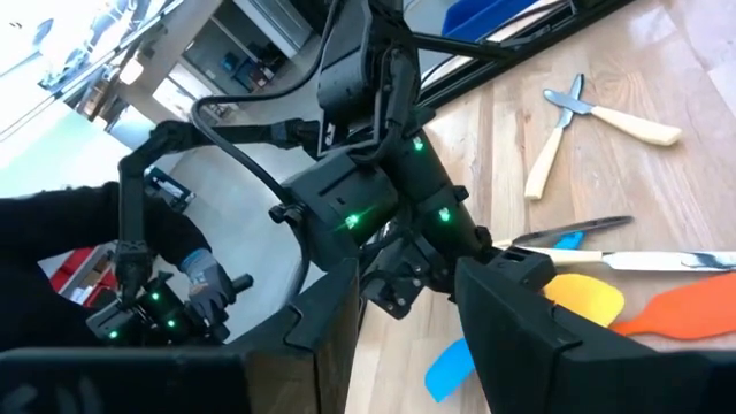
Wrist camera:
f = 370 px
Is the cream handle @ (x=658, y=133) more or less of a hazard to an arm working on the right side of the view than to one on the left?
=> More.
Should a hand pushing the cream handle toward the gripper rest on its left side, camera's view?
=> No.
